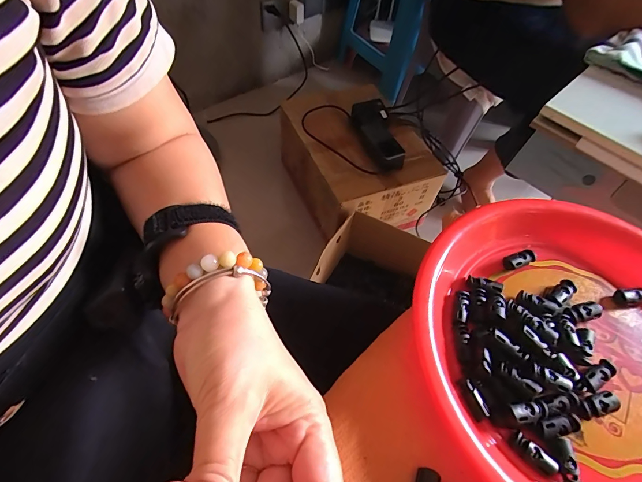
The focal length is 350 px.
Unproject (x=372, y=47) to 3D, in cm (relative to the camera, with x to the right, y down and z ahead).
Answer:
(18.4, -68.8, 123.4)

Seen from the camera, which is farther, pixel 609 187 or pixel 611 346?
pixel 609 187

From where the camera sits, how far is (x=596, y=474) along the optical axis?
0.740 feet

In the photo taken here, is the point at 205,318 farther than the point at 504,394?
No

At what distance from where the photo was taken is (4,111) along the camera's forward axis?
0.132m

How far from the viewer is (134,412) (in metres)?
0.260

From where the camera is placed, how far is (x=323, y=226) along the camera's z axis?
87.1cm

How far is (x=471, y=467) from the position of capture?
21.0cm

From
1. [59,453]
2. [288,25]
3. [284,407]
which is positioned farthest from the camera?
[288,25]

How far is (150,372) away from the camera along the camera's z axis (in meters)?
0.265

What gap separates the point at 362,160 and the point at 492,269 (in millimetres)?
530

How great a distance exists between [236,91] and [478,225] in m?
1.171

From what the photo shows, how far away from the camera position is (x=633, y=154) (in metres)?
0.393

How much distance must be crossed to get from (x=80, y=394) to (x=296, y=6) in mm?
1202

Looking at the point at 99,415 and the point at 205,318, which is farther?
the point at 99,415

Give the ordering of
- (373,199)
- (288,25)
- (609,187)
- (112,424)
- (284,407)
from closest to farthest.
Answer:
(284,407) < (112,424) < (609,187) < (373,199) < (288,25)

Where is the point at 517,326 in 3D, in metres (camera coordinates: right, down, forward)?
(0.143, 0.062, 0.253)

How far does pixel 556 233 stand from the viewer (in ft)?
1.033

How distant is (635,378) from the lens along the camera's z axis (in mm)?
258

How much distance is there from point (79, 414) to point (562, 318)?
35.8 cm

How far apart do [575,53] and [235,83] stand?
3.263ft

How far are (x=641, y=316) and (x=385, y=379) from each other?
0.226 metres

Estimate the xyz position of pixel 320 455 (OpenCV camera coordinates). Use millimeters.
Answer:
(0, 97, 157)
